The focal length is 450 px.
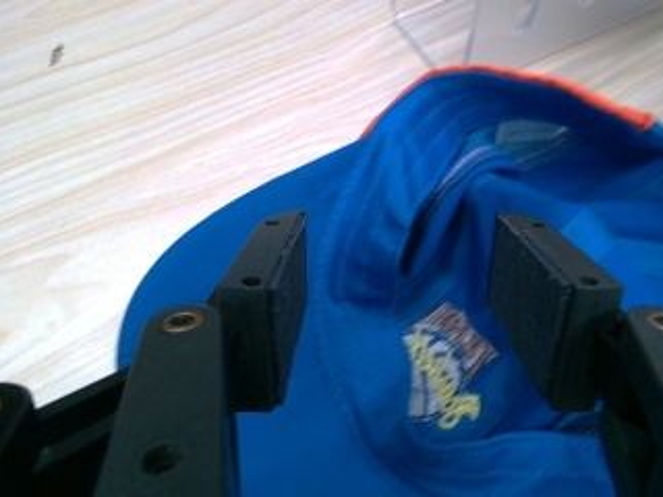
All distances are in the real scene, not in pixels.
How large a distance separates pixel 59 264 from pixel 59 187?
4.0 cm

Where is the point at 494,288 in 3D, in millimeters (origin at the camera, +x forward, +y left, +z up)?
(109, -41, -10)

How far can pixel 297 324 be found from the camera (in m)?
0.099

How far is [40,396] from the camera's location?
0.177 meters

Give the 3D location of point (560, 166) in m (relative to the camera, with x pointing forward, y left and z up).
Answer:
(0.191, -0.102, 0.036)

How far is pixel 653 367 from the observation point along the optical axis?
0.058 metres

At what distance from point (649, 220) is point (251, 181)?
6.71 inches

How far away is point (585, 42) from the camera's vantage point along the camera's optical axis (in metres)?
0.225

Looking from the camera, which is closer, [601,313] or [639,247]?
[601,313]

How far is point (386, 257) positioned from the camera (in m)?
0.154

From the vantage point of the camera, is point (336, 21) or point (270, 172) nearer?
point (270, 172)

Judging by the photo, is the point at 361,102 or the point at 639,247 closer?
the point at 639,247

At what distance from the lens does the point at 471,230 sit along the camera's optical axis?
159 millimetres

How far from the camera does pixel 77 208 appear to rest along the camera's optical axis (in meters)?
0.211

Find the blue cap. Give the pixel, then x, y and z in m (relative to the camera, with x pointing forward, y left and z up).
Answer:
(419, 311), at (0.169, -0.034, -0.024)

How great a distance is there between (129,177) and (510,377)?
0.185m

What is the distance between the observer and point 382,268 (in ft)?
0.511

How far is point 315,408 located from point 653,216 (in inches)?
6.01
